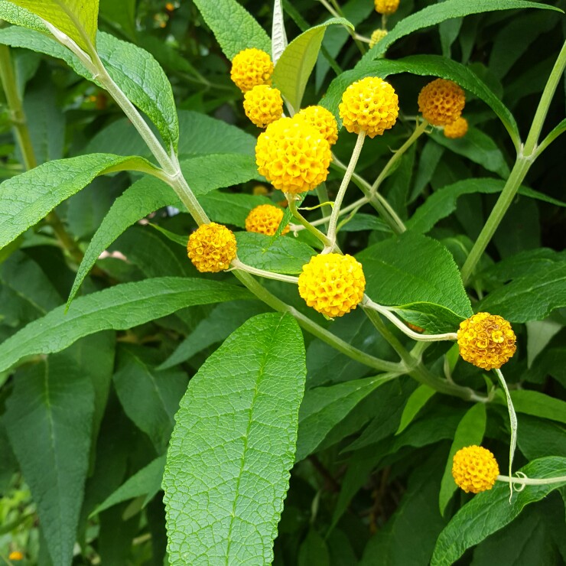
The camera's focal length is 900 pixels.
Of the two, the pale green stem at (517,169) and the green leaf at (236,447), which is closest to the camera?

green leaf

Do you know how wide the green leaf at (236,447) is? Give it in inches. Digits only.

1.3

How far is it from the green leaf at (236,447) over to the pale green stem at (517,169)? Give it in inches. Digits only.

5.5

